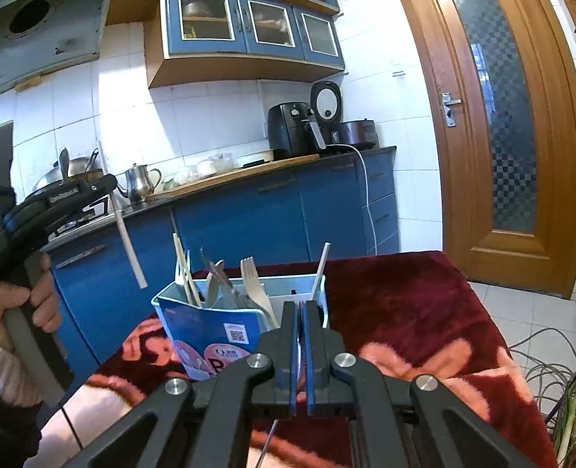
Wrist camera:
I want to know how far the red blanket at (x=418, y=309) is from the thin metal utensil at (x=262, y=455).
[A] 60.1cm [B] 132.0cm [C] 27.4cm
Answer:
[C]
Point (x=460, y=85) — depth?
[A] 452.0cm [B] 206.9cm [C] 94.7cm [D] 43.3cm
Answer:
[C]
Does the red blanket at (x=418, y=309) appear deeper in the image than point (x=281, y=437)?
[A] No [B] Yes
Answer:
[B]
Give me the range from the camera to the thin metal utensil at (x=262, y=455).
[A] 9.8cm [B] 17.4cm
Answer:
[B]
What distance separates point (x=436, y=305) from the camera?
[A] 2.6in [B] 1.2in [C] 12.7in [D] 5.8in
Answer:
[C]
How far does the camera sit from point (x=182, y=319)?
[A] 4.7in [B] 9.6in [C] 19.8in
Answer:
[B]
